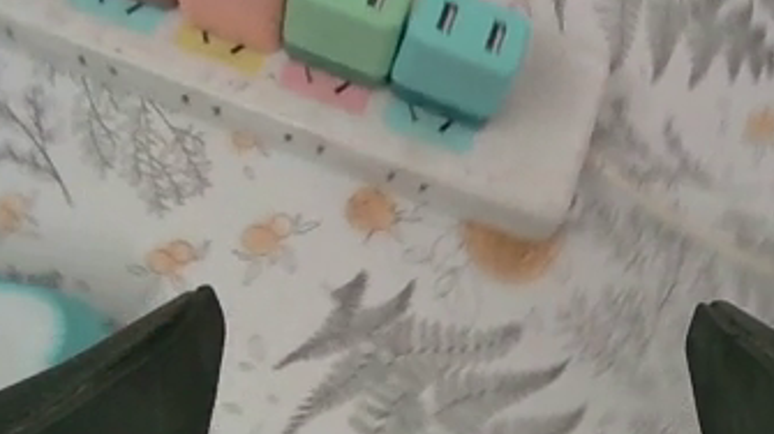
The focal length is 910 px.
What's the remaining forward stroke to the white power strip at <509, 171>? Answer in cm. 15.0 centimetres
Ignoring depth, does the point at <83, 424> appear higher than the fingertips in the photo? no
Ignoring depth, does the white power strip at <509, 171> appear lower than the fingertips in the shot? no
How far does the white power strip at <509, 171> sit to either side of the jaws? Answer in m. right: 0.018 metres
